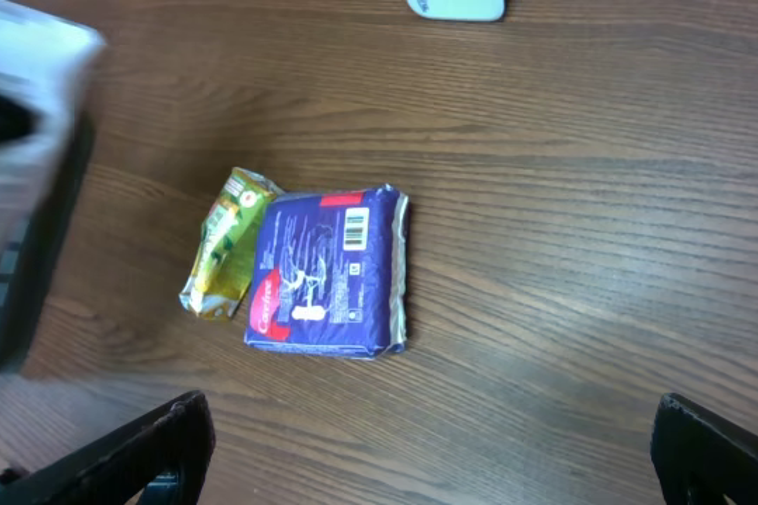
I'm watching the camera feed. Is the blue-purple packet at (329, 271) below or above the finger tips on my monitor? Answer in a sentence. The blue-purple packet at (329, 271) appears above the finger tips in the picture.
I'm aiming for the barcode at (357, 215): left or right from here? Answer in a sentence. Aligning the TCP with the barcode at (357, 215) requires a shift to the left.
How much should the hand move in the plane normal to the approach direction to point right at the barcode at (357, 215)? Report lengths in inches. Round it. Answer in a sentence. Move the gripper 2 in to the left and 2 in down.
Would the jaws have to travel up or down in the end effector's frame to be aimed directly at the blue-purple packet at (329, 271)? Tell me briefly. Move down.
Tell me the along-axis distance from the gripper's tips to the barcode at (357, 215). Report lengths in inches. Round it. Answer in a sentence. The axial distance from the jaws to the barcode at (357, 215) is 10 in.
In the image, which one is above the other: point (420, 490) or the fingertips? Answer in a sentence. The fingertips appear above point (420, 490) in the image.
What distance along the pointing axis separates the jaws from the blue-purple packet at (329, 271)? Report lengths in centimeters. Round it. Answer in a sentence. The along-axis distance from the fingertips to the blue-purple packet at (329, 271) works out to 23 cm.
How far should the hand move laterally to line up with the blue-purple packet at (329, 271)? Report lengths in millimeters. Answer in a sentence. Measured left/right from the fingertips, the blue-purple packet at (329, 271) sits 77 mm to the left.
